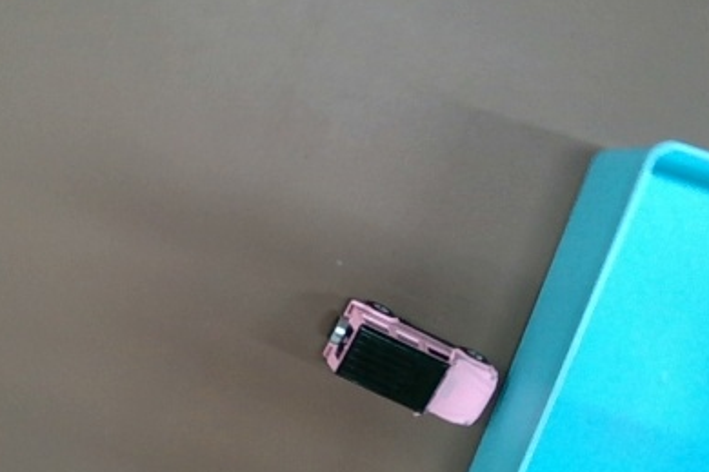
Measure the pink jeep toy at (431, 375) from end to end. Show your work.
Real span ≈ 12.2 cm
Edges: (334, 327), (485, 403)
Span in the image = √((485 - 334)² + (403 - 327)²) = 169 px
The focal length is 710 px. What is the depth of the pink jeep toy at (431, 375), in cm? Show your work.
Depth = focal length × real span / span in the image = 710 × 12.2 / 169 = 51.3 cm
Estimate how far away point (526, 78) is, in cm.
49.9
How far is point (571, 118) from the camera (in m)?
0.503
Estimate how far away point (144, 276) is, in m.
0.539
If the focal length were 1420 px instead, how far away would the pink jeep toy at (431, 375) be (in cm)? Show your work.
Depth = focal length × real span / span in the image = 1420 × 12.2 / 169 = 102.5 cm
